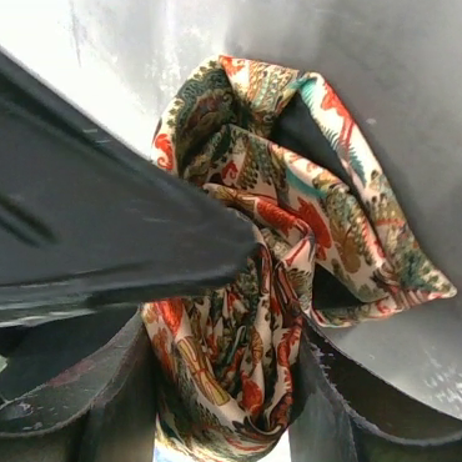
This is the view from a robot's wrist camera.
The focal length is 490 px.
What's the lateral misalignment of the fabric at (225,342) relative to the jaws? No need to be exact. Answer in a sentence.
The sideways correction needed to align the end effector with the fabric is 1 mm to the right.

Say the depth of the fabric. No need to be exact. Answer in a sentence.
The distance from the camera to the fabric is 114 mm.

